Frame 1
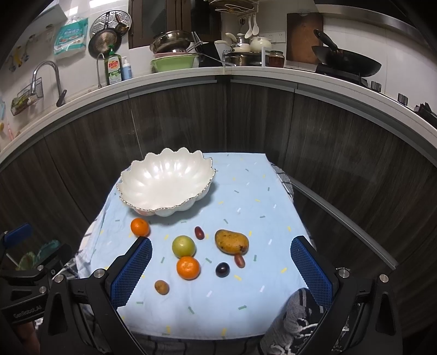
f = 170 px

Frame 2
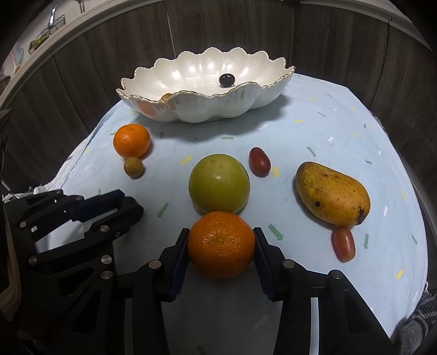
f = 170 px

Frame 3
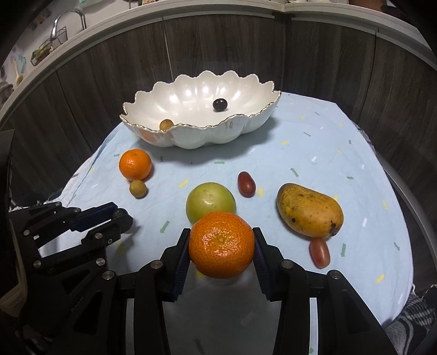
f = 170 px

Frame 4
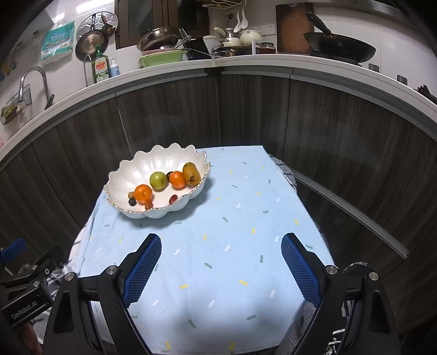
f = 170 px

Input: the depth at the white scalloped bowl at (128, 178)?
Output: About 18 inches.
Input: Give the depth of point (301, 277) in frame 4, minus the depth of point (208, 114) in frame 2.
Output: -4 inches.
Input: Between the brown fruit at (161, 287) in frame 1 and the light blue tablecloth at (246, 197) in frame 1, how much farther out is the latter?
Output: About 8 inches.
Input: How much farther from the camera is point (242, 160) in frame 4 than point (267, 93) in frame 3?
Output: 10 inches.
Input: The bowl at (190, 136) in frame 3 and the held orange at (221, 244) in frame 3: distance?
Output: About 5 inches.
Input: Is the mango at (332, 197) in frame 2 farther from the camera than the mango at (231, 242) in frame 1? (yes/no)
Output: No.
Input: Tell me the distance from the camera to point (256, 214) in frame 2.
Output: About 5 inches.
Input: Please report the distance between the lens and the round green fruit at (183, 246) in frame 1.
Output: About 12 inches.
